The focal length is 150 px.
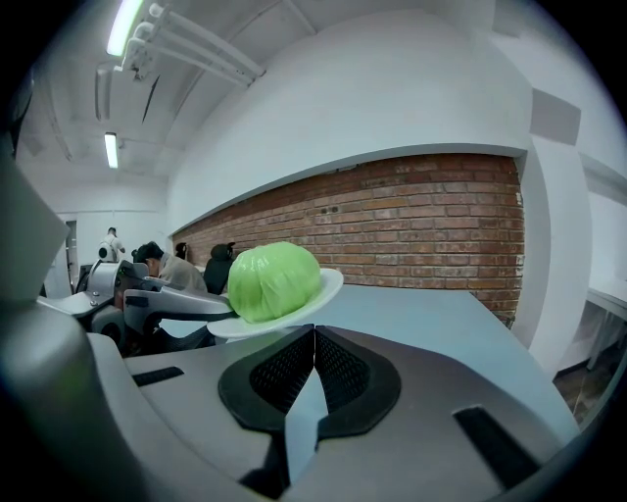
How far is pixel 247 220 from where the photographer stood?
122.2 cm

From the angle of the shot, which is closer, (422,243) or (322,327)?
(322,327)

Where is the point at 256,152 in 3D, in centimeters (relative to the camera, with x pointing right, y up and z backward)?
(-43.7, 72.6, -92.8)

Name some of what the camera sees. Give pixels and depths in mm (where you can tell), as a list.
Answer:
- cabbage (275, 282): 93 mm
- plate (327, 284)
- table (432, 313): 406 mm

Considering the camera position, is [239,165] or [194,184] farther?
[194,184]

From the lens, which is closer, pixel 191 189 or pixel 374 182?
pixel 374 182

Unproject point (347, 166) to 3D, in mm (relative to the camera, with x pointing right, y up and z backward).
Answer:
(170, 455, -721)

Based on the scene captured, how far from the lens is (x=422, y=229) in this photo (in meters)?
0.61

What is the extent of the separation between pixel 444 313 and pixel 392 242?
401 millimetres

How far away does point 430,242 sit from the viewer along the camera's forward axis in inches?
23.58

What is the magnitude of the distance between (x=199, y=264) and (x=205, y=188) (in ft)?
3.89

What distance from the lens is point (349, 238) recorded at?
803 millimetres

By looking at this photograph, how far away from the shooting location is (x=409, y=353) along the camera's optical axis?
62mm

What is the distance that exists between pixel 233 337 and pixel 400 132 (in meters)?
0.84

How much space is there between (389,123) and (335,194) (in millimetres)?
463

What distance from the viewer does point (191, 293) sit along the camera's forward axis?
3.96 inches

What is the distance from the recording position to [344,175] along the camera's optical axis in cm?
78.0

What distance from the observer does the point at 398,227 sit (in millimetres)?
673
